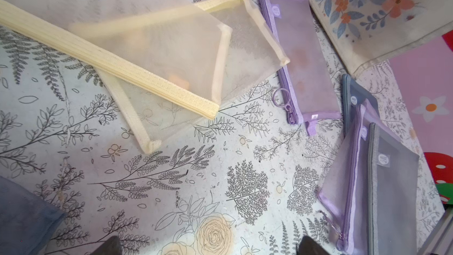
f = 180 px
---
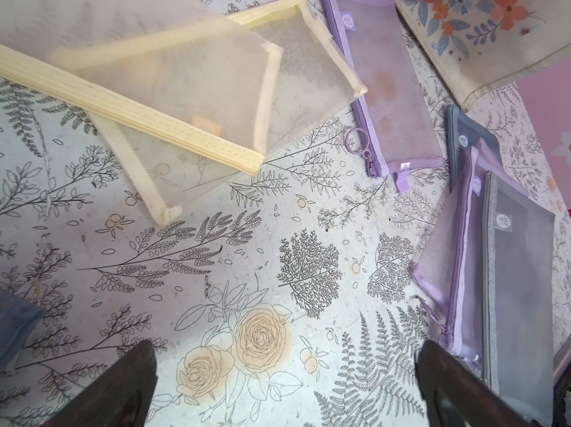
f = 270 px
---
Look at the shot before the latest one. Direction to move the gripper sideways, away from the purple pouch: left.
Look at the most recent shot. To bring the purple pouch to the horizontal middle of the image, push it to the left.
